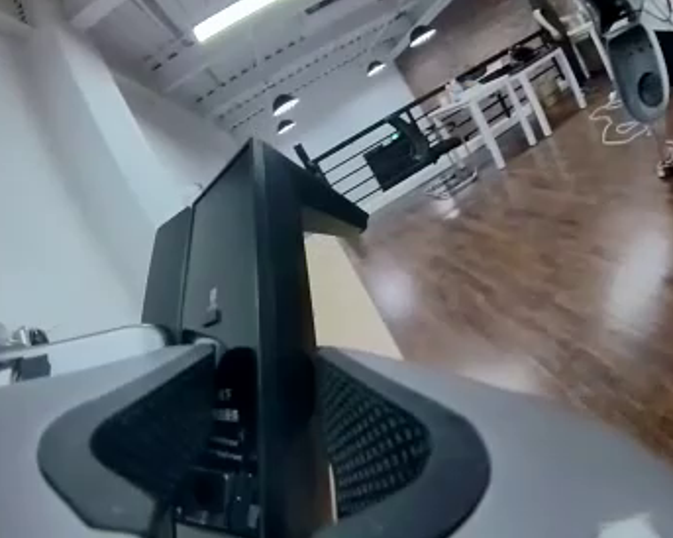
quick q: the point at (340, 281) under 40 centimetres from the cam? Answer yes or no.
=> No
Range to the point at (383, 207)? Answer in centimeters.
=> Approximately 378 centimetres
Pick the nearer of the point at (148, 108) and the point at (344, 87).
=> The point at (148, 108)
Need depth of the point at (322, 10) from the camera. Answer in centimeters.
=> Approximately 301 centimetres
Is the point at (4, 209) or is the point at (99, 134) the farther one from the camera?
=> The point at (99, 134)
